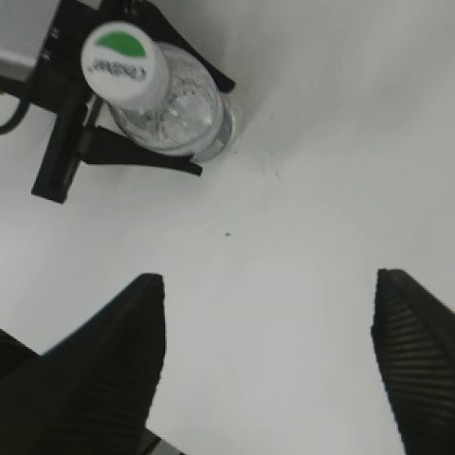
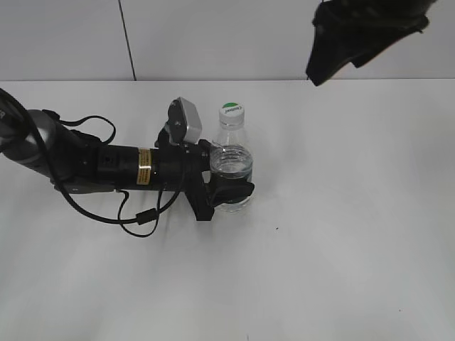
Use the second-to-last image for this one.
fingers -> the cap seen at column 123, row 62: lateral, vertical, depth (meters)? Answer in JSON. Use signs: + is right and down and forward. {"right_m": -0.058, "down_m": -0.049, "forward_m": 0.101}
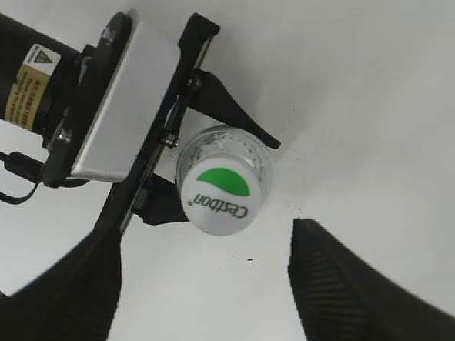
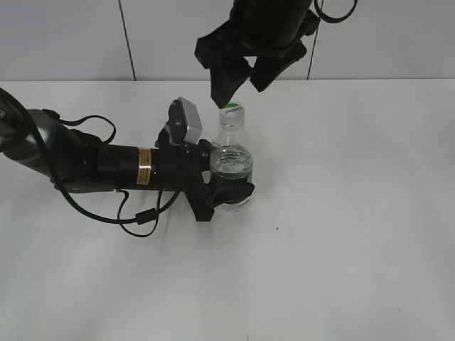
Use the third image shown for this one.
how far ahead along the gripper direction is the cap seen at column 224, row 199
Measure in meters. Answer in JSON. {"estimate_m": 0.029}
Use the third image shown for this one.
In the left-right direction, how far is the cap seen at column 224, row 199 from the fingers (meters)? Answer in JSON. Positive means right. {"right_m": 0.007}
